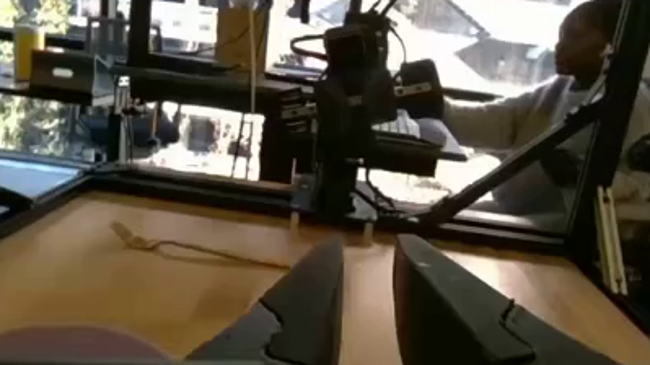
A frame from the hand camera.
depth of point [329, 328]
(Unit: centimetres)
Approximately 6.7 centimetres.
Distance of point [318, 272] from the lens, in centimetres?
About 8.6 centimetres from the camera.
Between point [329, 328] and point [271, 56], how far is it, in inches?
About 50.1 inches apart.
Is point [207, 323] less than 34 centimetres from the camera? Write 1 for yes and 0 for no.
0
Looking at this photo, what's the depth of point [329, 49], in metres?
Somewhere near 0.611 metres.
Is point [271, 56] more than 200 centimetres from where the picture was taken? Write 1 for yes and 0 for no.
0
